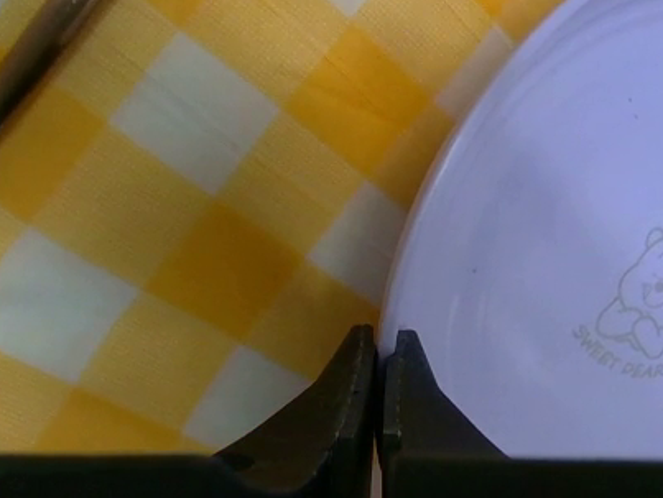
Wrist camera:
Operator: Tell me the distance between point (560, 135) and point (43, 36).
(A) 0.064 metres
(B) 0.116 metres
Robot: (B) 0.116 metres
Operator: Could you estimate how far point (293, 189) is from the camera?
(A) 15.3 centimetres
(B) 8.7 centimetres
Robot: (A) 15.3 centimetres
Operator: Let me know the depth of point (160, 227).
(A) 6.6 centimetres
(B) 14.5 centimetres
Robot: (B) 14.5 centimetres
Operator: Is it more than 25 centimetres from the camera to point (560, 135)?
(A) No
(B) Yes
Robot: (A) No
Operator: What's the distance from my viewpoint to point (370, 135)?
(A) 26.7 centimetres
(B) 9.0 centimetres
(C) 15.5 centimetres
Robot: (C) 15.5 centimetres
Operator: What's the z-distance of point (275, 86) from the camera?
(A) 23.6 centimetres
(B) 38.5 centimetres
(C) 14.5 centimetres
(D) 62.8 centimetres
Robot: (C) 14.5 centimetres
